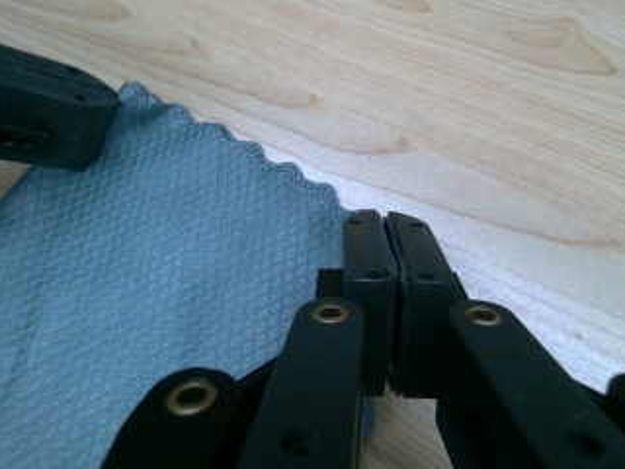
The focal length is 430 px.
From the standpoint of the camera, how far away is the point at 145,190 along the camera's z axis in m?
0.13

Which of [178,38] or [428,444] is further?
[178,38]

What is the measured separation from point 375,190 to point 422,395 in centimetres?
6.3

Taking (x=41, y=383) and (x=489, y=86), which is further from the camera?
(x=489, y=86)

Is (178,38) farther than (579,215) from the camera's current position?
Yes

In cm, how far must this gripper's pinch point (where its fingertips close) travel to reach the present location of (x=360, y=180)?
2.7

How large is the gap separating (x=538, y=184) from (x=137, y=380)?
116 millimetres

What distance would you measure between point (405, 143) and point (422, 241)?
5.4 centimetres

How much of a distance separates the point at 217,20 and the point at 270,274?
10.9 cm

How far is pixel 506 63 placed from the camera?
13.9 cm

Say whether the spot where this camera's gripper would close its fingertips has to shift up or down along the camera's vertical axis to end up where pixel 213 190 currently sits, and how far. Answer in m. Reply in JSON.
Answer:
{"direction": "up", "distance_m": 0.018}

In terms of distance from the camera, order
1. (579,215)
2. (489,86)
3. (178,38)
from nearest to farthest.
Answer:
(579,215), (489,86), (178,38)

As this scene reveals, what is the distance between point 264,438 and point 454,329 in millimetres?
33

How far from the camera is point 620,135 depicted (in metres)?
0.12

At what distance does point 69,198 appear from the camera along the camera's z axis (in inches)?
5.15

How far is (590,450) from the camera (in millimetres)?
44

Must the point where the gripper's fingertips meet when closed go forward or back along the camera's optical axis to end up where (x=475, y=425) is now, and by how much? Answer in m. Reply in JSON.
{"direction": "back", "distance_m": 0.051}

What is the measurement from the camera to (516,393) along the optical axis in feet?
0.17

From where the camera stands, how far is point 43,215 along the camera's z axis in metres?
0.13

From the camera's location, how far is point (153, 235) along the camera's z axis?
12.4 centimetres

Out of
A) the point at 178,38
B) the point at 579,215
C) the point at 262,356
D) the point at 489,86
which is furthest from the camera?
the point at 178,38

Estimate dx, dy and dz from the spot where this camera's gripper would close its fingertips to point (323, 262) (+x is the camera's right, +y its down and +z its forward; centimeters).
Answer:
(-1.5, 0.0, -1.3)

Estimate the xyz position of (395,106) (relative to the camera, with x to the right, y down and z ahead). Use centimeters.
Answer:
(2.7, -4.1, 13.5)

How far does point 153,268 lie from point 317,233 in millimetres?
49

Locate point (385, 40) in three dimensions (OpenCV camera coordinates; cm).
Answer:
(2.6, -6.9, 14.8)

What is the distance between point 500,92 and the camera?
13.4cm

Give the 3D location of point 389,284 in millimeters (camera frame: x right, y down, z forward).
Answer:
(14, 9, 73)
